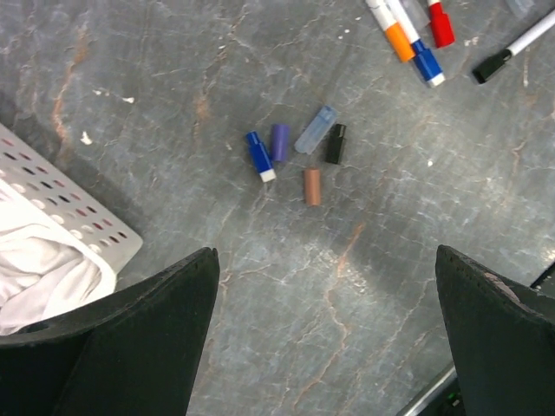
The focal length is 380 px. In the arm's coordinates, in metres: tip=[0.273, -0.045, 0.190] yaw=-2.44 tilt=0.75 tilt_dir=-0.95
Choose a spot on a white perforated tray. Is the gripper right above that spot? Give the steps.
White perforated tray: at (61, 204)
Spot straight below the gripper: (311, 203)
Gap right in the image ≈ -0.177 m
Gap up in the image ≈ 0.007 m
Image right, in the arm's axes = (cos(yaw), sin(yaw)) = (cos(-2.44), sin(-2.44)) = (-0.764, -0.645)
Image up, in the arm's axes = (-sin(yaw), cos(yaw)) = (0.645, -0.764)
Move = gap right * image right + gap up * image up = -0.177 * (-0.764, -0.645) + 0.007 * (0.645, -0.764) = (0.140, 0.109) m
New position = tip + move = (0.273, -0.045) + (0.140, 0.109) = (0.413, 0.064) m
Length of the move = sqrt(0.140^2 + 0.109^2) = 0.177 m
Lined up (within 0.02 m)? 0.177 >= 0.02, so no
